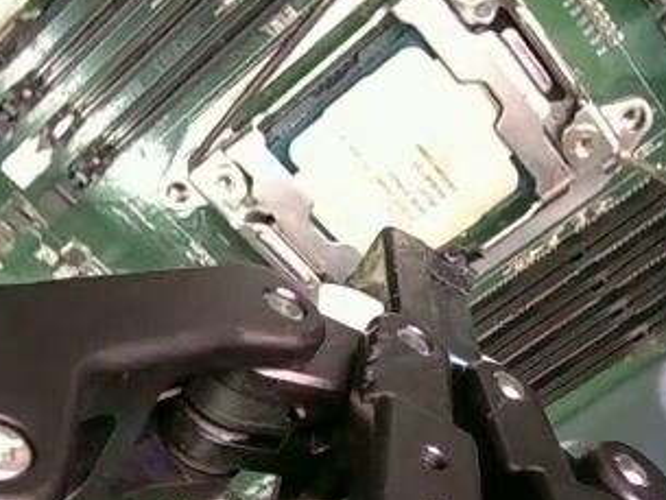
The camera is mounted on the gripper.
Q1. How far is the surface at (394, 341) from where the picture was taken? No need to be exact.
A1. About 119 millimetres

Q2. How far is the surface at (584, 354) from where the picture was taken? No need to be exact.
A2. About 230 millimetres

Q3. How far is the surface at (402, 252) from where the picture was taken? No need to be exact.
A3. About 155 millimetres

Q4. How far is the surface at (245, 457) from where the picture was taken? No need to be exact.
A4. About 108 millimetres

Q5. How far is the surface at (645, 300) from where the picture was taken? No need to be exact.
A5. About 223 millimetres

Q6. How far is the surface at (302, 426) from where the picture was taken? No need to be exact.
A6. About 111 millimetres

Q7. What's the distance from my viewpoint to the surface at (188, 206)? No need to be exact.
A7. About 214 millimetres

